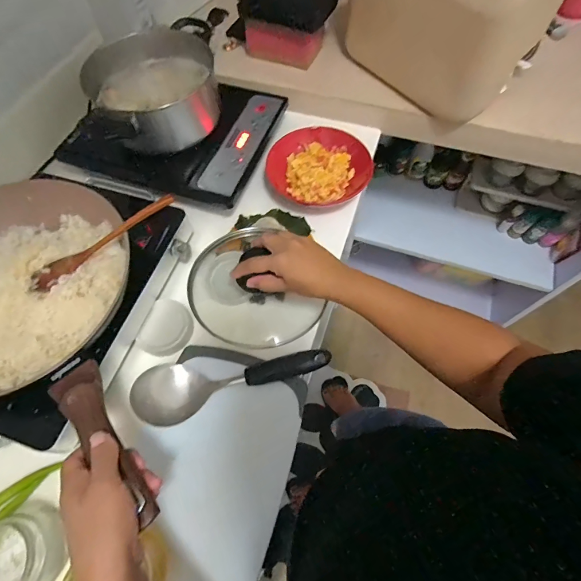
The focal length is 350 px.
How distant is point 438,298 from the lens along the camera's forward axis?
1.422m

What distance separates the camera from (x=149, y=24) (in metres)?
0.717

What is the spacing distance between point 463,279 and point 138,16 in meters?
1.246

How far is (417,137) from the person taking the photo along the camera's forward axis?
678 millimetres

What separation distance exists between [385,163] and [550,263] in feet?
1.871

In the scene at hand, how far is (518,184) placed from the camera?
0.940 m

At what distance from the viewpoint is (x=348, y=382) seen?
1.322m

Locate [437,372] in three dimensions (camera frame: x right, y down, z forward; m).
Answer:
(0.161, 0.090, 0.379)

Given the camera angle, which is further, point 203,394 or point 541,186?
point 541,186

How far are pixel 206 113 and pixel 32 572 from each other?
0.637m

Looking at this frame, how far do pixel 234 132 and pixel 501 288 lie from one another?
1.107 metres

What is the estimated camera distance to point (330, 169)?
601 millimetres

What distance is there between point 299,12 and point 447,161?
627mm

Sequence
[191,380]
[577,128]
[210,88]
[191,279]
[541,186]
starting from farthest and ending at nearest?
[577,128], [541,186], [210,88], [191,279], [191,380]

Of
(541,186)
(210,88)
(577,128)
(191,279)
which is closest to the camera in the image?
(191,279)

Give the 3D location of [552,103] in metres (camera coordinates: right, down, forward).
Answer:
(0.766, -0.548, 1.014)

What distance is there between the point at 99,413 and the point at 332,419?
40.07 inches

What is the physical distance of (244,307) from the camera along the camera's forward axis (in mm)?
544

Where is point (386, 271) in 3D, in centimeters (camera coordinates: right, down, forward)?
(39.2, -7.6, 141.4)

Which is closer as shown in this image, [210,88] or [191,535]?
[191,535]

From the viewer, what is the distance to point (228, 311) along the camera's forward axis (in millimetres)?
540

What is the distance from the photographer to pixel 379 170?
1155 millimetres
